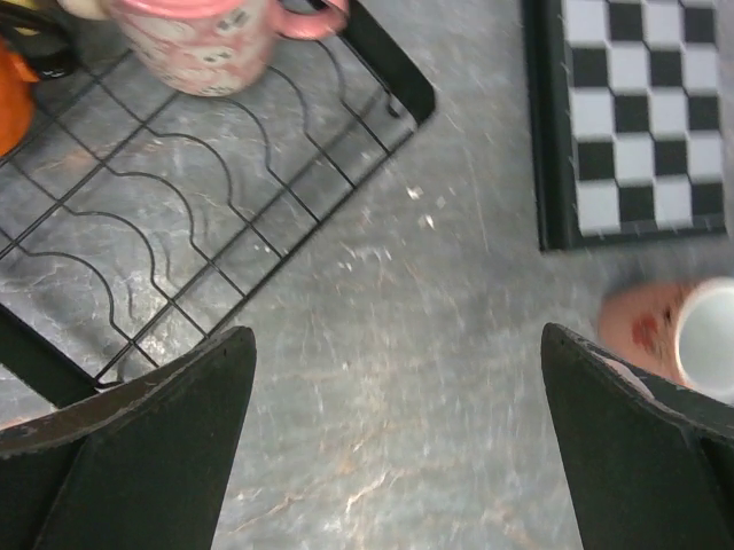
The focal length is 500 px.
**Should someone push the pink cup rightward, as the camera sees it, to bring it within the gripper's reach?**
yes

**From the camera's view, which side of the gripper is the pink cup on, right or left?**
left

